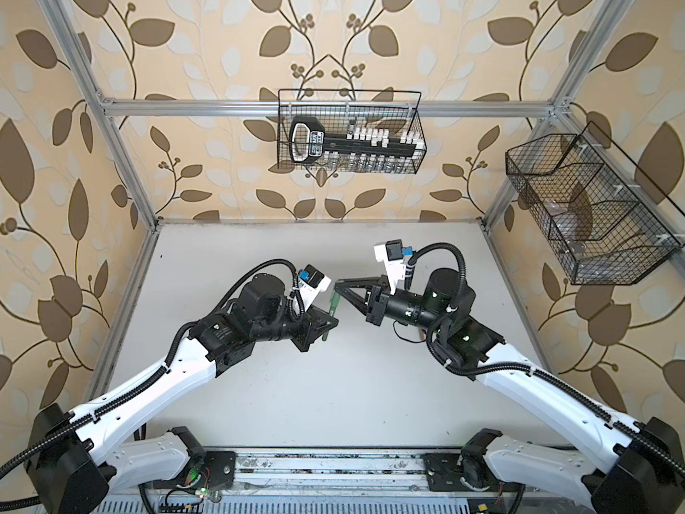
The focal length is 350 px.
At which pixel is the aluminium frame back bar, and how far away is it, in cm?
(269, 108), 91.2 cm
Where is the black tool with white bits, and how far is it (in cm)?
(309, 143), 85.2 cm
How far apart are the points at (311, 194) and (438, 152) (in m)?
0.41
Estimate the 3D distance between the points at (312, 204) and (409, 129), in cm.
38.9
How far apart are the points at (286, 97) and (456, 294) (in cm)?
67.2
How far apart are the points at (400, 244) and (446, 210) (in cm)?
70.2
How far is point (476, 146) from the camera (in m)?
1.03
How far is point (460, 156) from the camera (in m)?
1.07
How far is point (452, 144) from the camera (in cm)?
103.1
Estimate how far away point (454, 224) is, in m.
1.22
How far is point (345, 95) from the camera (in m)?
0.92
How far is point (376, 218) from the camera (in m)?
1.24
